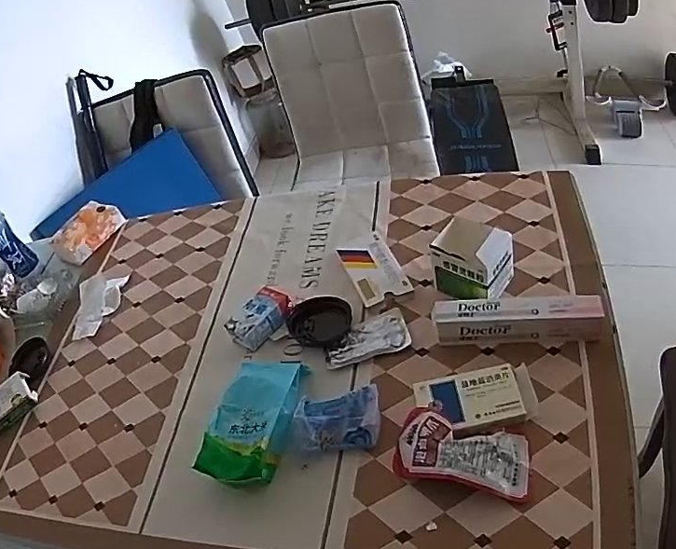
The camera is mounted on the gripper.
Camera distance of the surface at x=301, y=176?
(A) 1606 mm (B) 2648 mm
A
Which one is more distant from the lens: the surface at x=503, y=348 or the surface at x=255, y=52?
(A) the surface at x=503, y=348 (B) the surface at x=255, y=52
B
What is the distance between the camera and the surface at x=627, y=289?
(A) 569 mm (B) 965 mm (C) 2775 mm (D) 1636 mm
D
